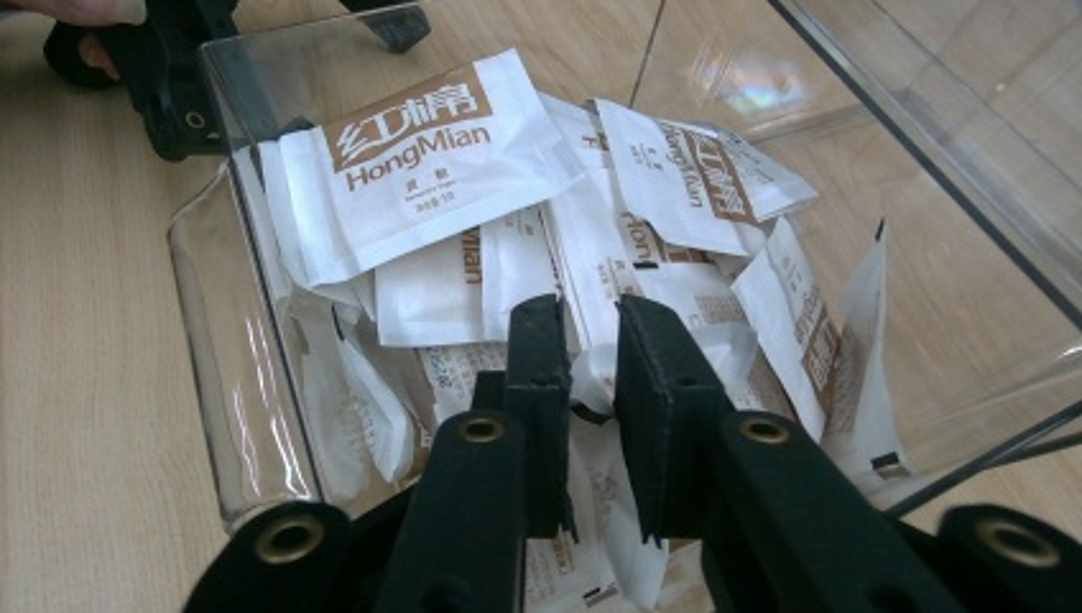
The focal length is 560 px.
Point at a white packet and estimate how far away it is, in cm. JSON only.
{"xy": [447, 154], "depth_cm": 13.4}
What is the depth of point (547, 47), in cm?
28.9
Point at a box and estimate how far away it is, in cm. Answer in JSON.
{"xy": [940, 105], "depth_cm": 28.1}
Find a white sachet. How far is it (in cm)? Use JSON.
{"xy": [427, 282], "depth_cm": 13.3}
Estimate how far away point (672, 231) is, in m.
0.149
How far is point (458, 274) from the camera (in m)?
0.135
